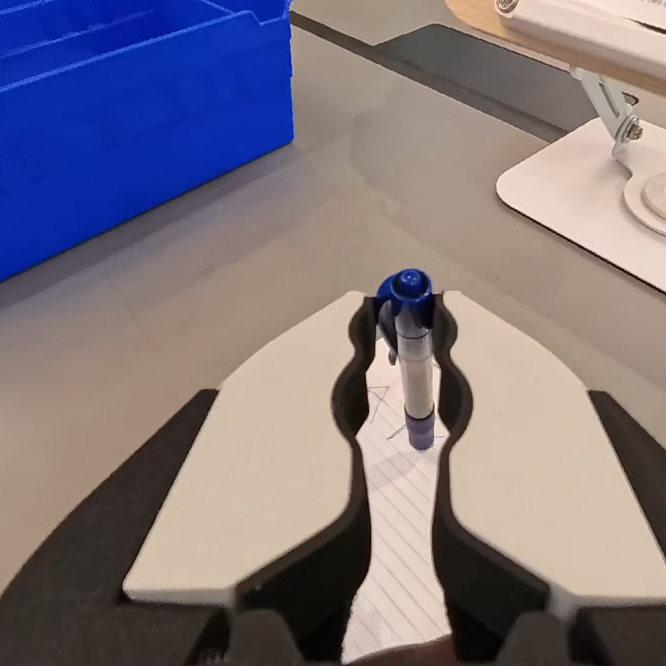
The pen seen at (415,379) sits 16 cm from the camera.
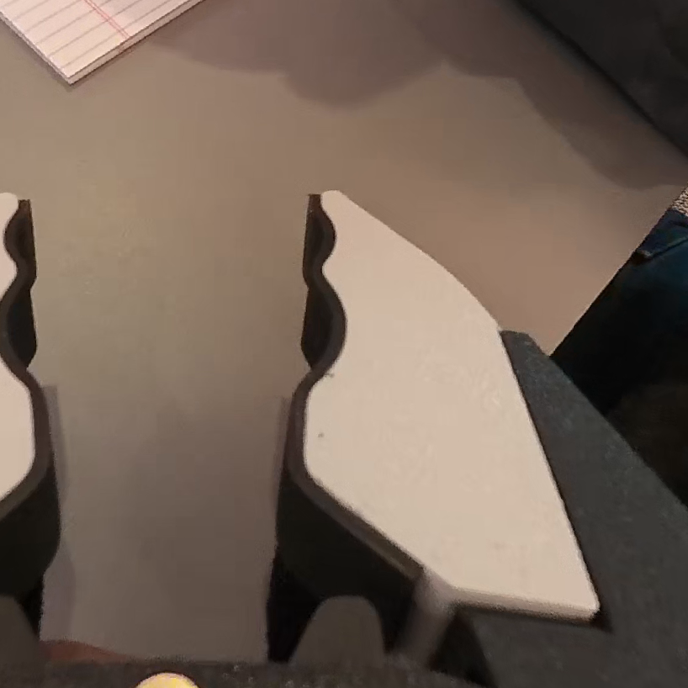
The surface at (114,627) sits 16 cm from the camera.
